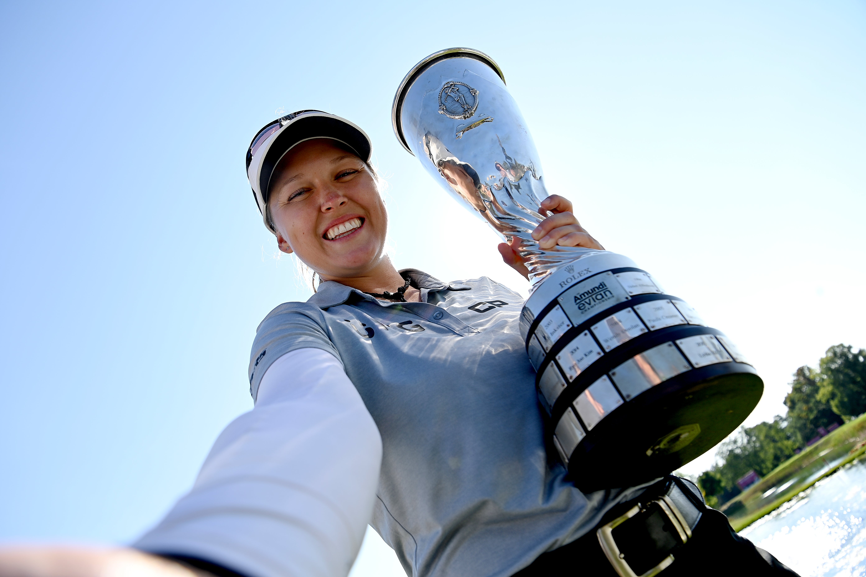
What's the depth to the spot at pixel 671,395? ~582 mm.
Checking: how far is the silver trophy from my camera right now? ~671 mm.
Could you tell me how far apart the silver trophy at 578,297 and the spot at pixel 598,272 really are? ~40 mm.
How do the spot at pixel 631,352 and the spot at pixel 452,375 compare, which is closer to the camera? The spot at pixel 631,352.
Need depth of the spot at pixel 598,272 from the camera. ~686 mm.
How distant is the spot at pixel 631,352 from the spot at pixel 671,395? ~54 mm.
